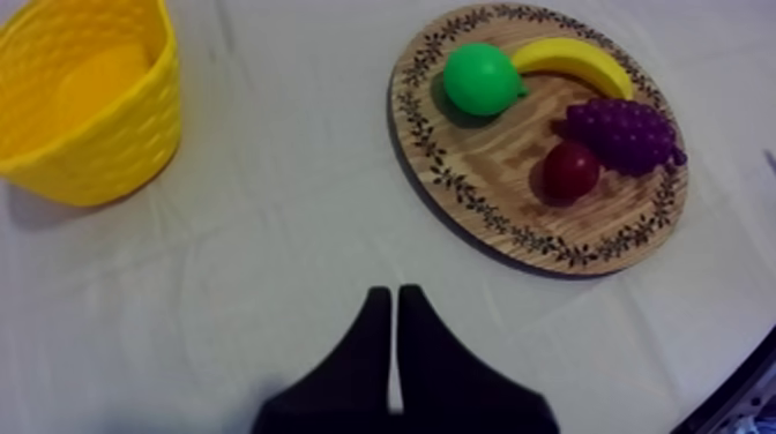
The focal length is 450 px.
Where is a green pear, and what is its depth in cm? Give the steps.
Pixel: (482, 77)
Edge pixels: (460, 45), (499, 113)
Size in pixels = √((499 - 460)² + (113 - 45)²) = 78 px
Actual size ≈ 7.0 cm
Depth = focal length · actual size / size in pixels = 450 · 7.0 / 78 = 40.4 cm
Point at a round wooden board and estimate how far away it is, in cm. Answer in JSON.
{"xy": [497, 216], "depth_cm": 36.7}
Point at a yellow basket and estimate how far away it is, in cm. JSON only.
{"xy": [86, 109], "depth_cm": 38.7}
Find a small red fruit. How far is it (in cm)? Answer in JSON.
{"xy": [571, 169], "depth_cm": 35.3}
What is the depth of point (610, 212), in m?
0.380
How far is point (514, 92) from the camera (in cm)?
38.6
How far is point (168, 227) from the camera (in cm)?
35.6
